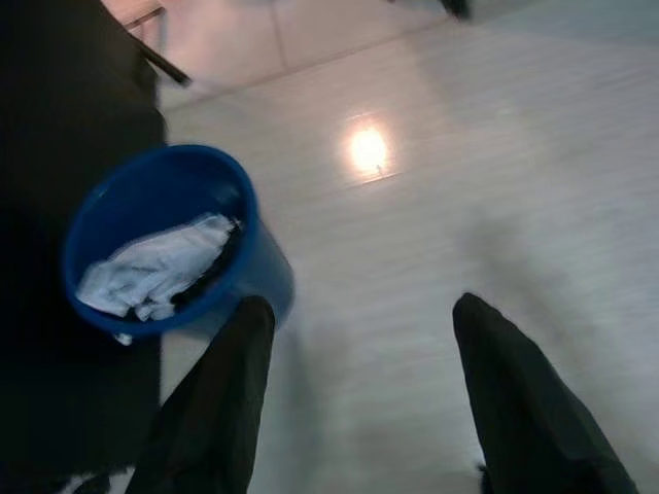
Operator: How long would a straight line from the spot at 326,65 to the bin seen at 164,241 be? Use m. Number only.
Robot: 0.62
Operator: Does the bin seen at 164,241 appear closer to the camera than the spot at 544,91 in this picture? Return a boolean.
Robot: true
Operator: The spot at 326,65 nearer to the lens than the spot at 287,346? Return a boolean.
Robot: false
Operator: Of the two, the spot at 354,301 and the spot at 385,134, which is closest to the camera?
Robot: spot at 354,301
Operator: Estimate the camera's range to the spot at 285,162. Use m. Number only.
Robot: 0.91
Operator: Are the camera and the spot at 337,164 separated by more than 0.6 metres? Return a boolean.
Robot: true
